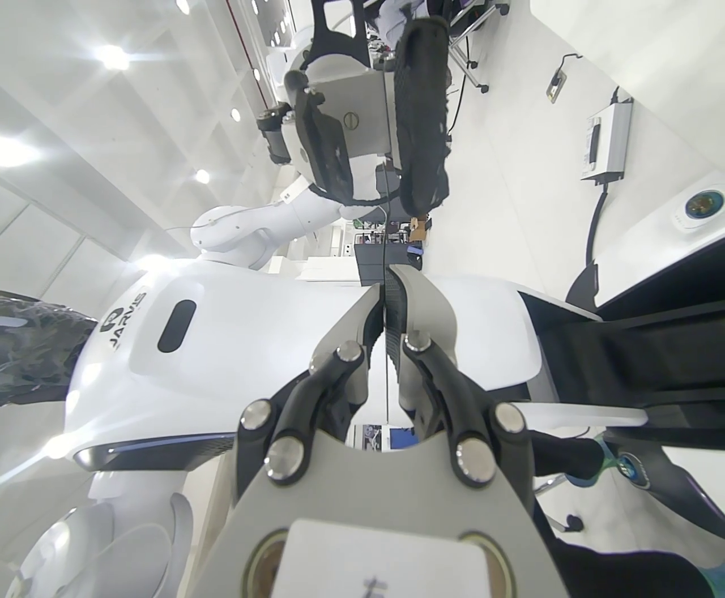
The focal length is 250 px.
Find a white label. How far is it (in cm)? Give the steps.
Position in the image: (325, 559)
Endpoints: (282, 558), (485, 558)
Apparent span = 485 - 282 = 203 px
Actual span ≈ 3.7 cm
Depth = focal length · actual span / apparent span = 250 · 3.7 / 203 = 4.6 cm
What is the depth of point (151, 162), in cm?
367.7
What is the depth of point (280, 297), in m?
0.366
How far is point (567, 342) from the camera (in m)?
0.586
